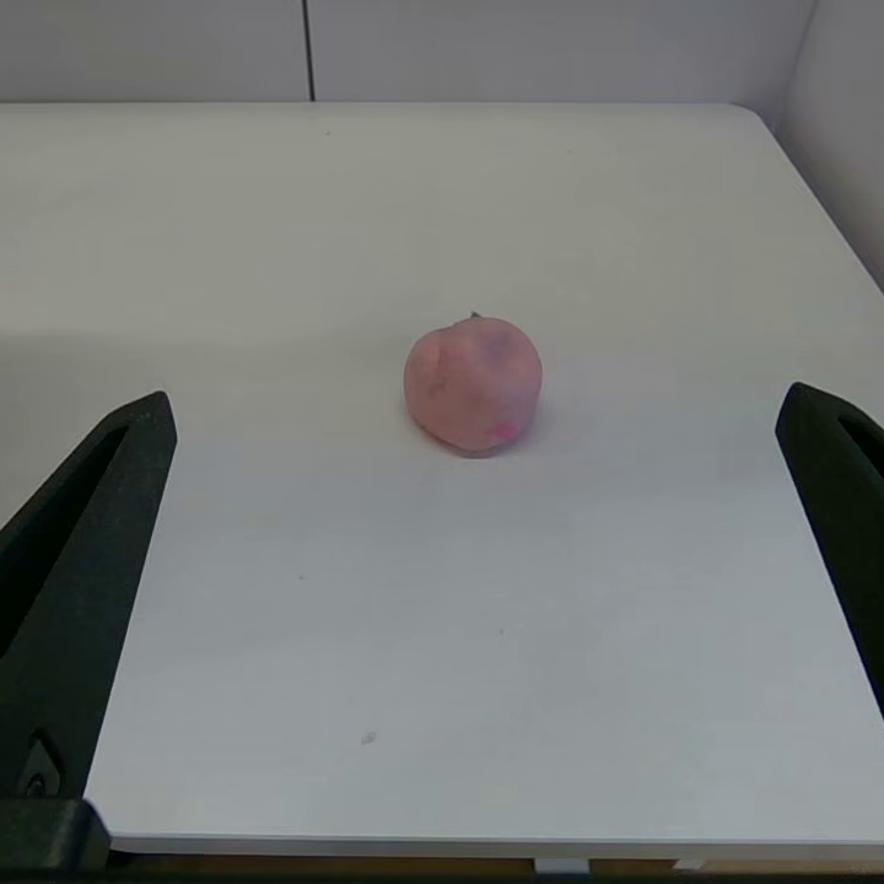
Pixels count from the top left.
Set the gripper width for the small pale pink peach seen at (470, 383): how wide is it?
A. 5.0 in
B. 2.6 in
B. 2.6 in
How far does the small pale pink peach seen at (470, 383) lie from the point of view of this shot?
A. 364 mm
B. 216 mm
A. 364 mm
